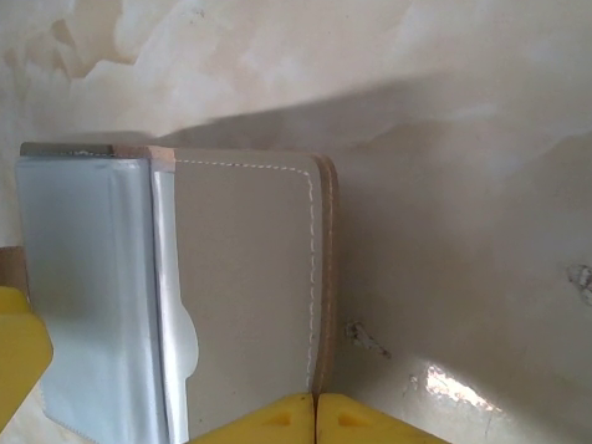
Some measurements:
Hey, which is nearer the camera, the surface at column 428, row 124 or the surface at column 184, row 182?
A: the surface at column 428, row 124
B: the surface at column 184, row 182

A

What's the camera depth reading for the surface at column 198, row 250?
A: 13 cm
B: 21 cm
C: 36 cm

A

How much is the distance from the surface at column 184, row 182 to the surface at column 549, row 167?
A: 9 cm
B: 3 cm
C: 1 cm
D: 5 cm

A

